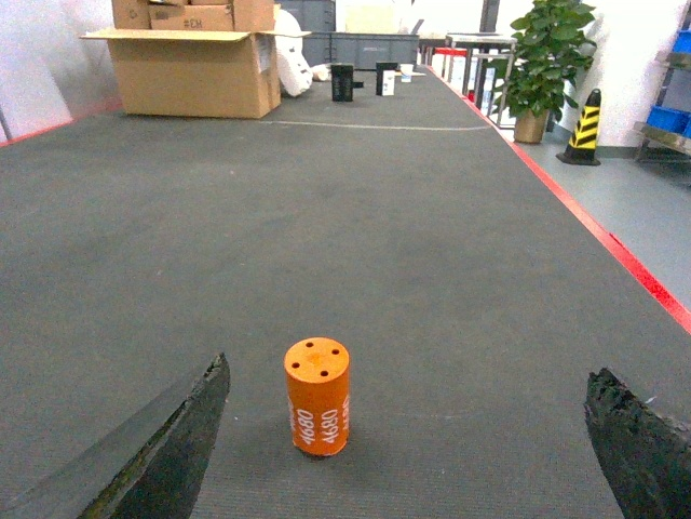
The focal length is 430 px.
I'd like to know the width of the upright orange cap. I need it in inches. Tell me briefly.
Something like 1.7 inches.
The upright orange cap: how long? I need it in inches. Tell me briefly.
It comes to about 3.5 inches.
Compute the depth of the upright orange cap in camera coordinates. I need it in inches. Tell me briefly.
It's about 11.4 inches away.
